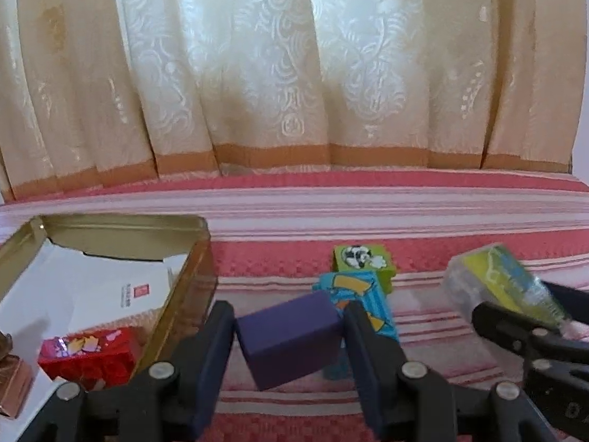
Prompt: Is the horizontal gap from the red box at pixel 87,359 to the left edge bigger than half the image width?
Response: no

Prompt: With pixel x increasing to the right, is the image centre's x minus the red box at pixel 87,359's x-coordinate positive or negative?
Response: positive

